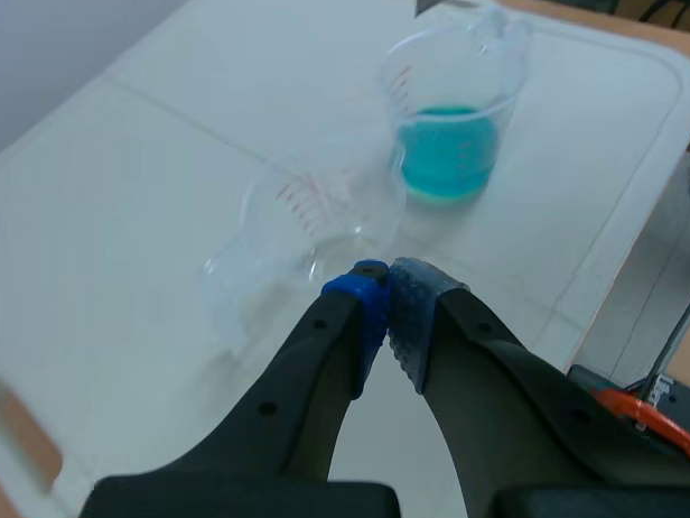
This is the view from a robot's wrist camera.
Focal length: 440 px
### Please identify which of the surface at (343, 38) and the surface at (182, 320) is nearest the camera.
The surface at (182, 320)

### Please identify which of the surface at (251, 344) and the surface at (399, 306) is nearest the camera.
The surface at (399, 306)

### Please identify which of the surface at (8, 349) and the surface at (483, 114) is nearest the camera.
The surface at (483, 114)

